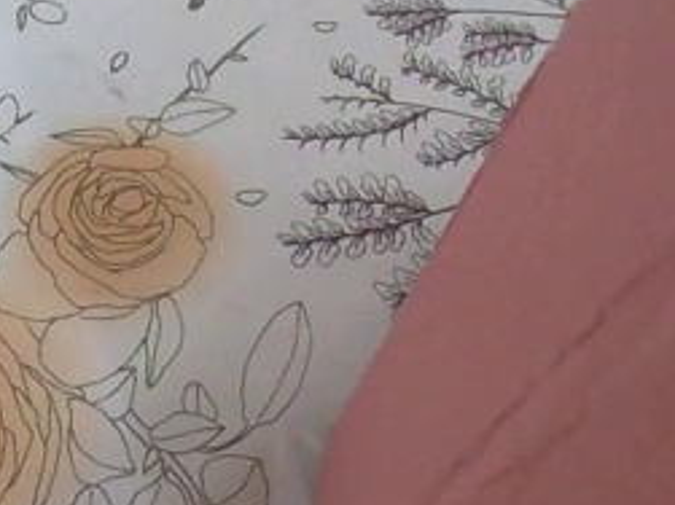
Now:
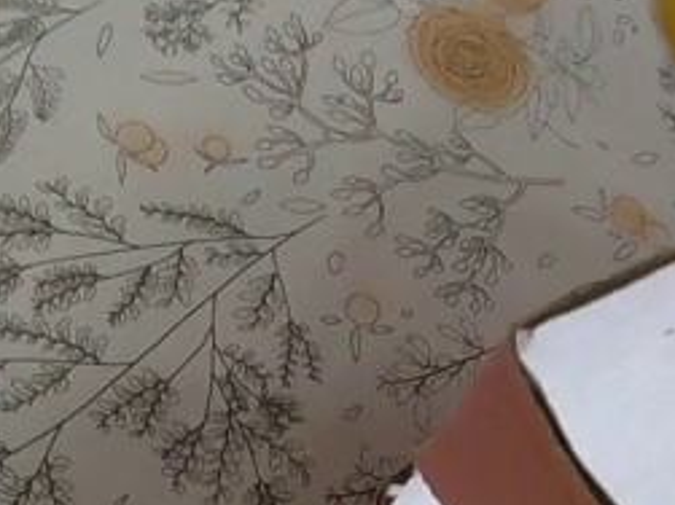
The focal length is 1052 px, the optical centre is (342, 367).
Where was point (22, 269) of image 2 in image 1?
[450, 14]
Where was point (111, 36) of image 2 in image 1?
out of view
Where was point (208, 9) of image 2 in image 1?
out of view
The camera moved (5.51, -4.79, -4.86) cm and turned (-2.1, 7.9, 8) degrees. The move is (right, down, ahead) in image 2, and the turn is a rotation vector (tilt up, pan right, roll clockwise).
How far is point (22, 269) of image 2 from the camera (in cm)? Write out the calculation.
Match in image 1: (450, 14)
Lens distortion: small
With the camera's turn undone = (450, 14) rotated by (2.1, -7.9, -8) degrees = (252, -30)
Disparity in y = -30 - 269 = -299 px
Pixels from centre = -30 - 367 = -397 px
Depth = (focal length * move down - pixels from centre * move ahead) / disparity = (1052 * (-4.79) - (-397) * (-4.86)) / (-299) = (-5039.08 - 1929.42) / (-299) = -6968.5 / (-299) = 23.3 cm
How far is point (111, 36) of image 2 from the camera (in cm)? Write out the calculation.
Match in image 1: out of view, so can't triangulate
Depth: about 26.6 cm
